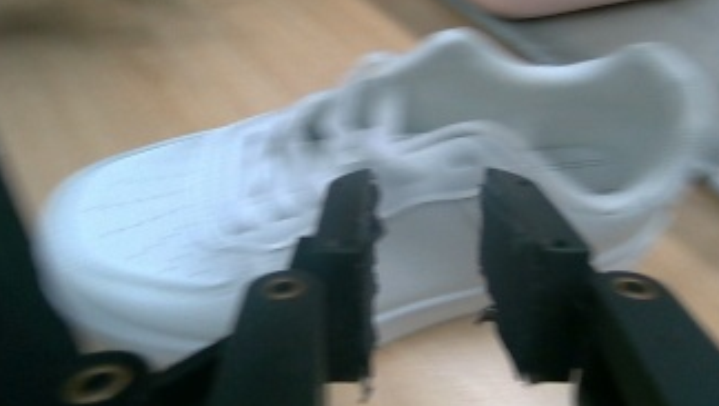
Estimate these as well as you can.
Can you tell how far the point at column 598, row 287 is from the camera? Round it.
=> 0.07 metres.
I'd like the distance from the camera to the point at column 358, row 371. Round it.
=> 0.08 metres.
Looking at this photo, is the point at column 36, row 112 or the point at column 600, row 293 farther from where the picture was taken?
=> The point at column 36, row 112.
